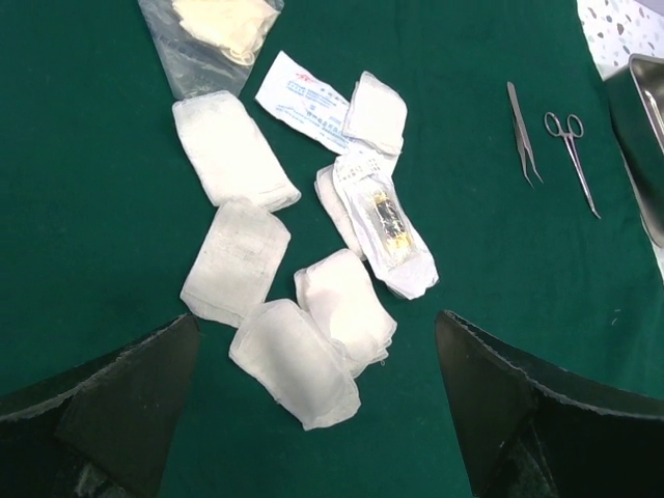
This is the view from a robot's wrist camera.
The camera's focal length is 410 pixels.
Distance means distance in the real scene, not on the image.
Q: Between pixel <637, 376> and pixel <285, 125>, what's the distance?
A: Roughly 39.3 cm
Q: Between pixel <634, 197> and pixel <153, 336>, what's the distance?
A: Roughly 53.9 cm
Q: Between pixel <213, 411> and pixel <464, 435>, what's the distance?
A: Roughly 14.9 cm
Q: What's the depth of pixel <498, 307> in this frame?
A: Roughly 32.9 cm
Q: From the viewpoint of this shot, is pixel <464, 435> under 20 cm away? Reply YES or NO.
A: YES
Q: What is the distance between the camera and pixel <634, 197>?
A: Roughly 46.7 cm
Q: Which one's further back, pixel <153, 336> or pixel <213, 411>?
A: Pixel <213, 411>
